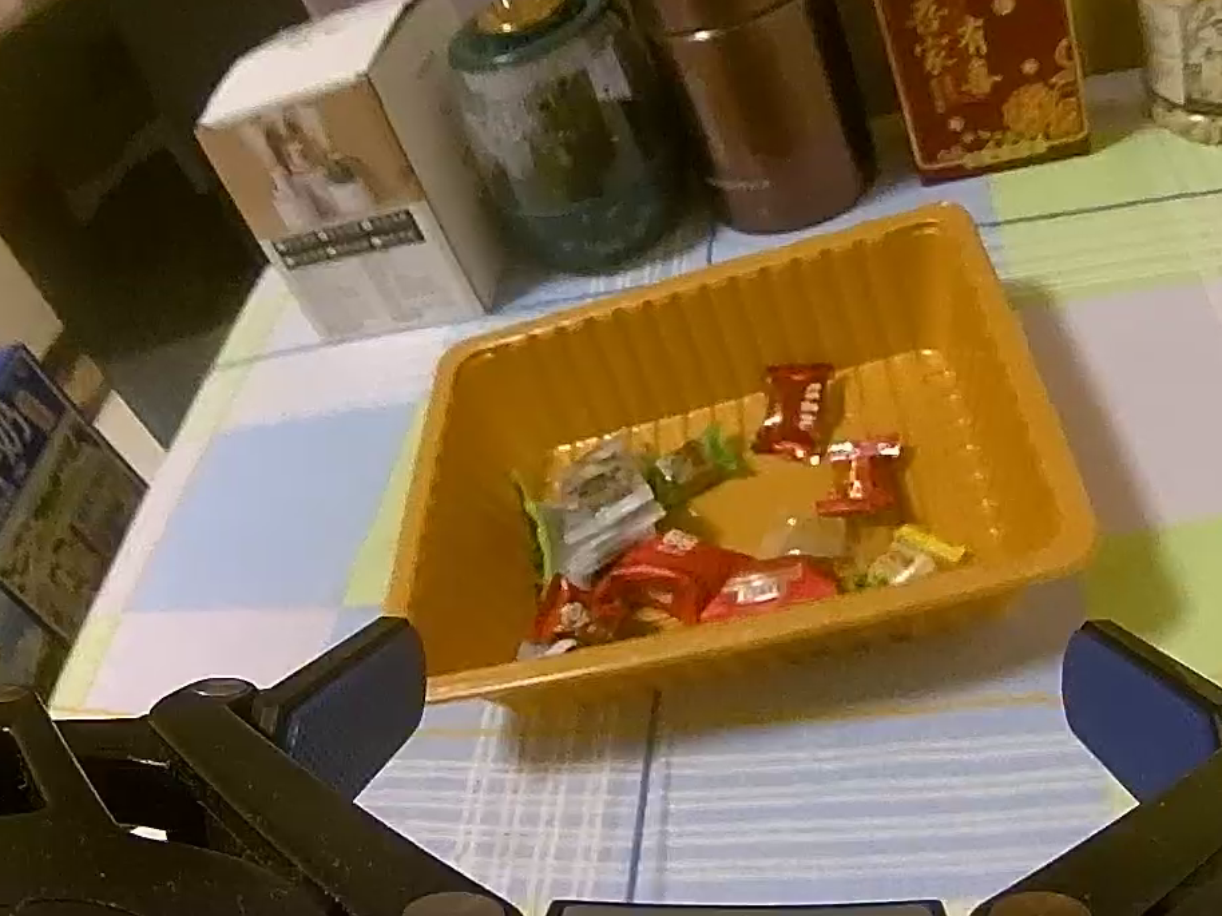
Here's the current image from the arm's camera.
The orange plastic tray: how wide in centimetres?
Answer:
27.7 cm, roughly.
Tell me the distance from the camera to the orange plastic tray. Measure in centimetres.
Answer:
Roughly 49.0 cm.
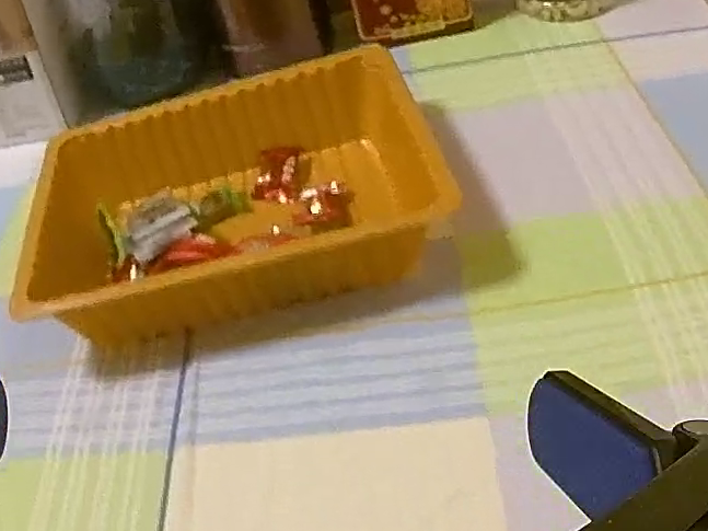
Tell me the distance from the camera to the orange plastic tray. Measure in centimetres.
Answer:
Roughly 63.7 cm.
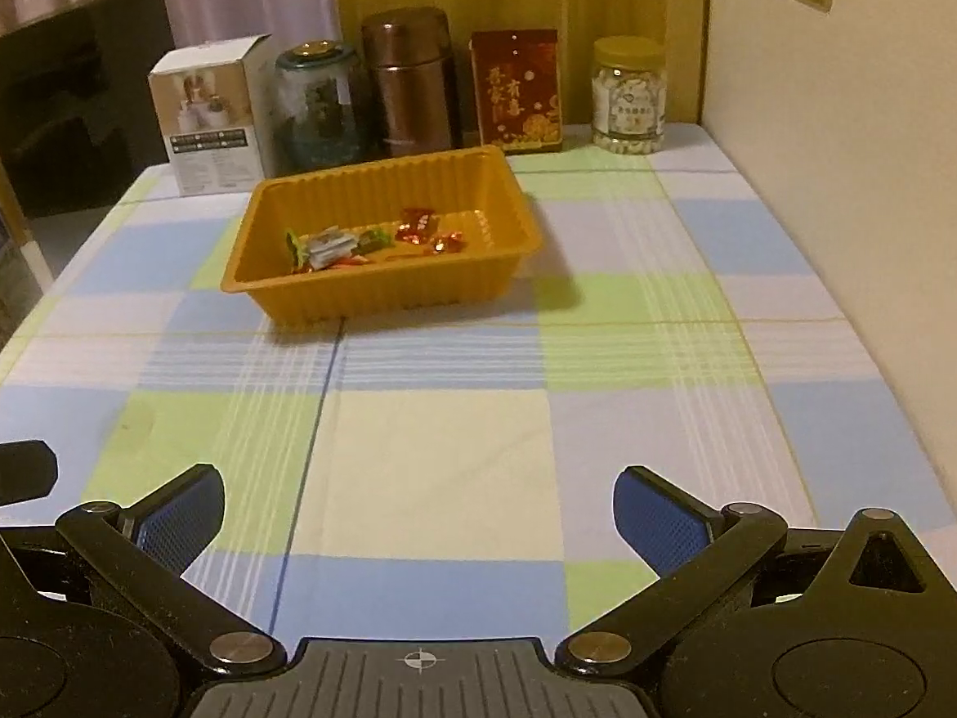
Tell me the distance from the camera to the orange plastic tray. Measure in centimetres.
Answer:
Roughly 66.5 cm.
